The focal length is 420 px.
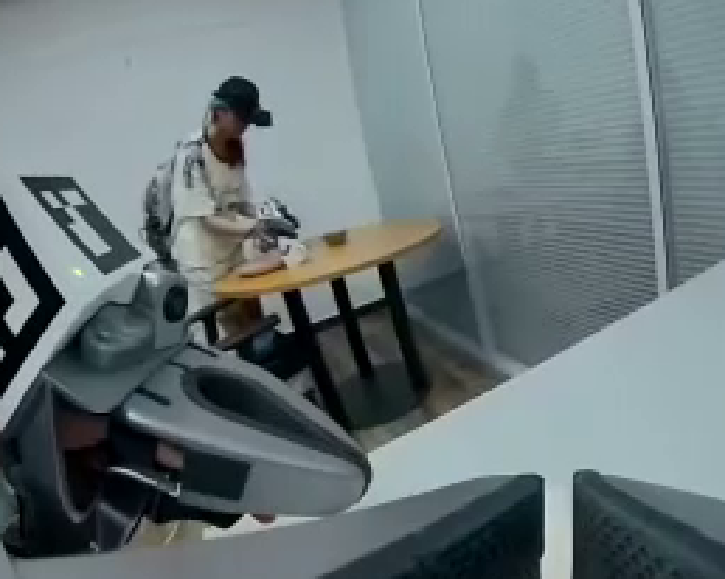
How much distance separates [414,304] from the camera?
9.721 feet

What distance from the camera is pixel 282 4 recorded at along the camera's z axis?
2743mm

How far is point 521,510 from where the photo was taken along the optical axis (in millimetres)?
91

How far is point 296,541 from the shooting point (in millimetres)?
78

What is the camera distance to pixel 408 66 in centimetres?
200.7

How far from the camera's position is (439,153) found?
76.62 inches

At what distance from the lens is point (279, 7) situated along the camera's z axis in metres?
2.745

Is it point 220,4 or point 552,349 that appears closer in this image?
point 552,349

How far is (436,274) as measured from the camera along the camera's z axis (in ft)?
7.947

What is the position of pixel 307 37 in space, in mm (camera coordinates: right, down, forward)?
(-474, -1662, 2806)

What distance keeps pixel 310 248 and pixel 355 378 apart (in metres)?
0.803

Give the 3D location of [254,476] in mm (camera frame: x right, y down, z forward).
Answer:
(-46, 73, 176)

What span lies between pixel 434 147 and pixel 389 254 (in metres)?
0.722

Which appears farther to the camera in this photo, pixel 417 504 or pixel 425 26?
pixel 425 26

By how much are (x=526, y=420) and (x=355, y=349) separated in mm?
2008

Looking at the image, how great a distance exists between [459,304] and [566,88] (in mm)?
1385

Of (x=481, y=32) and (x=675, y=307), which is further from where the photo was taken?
(x=481, y=32)
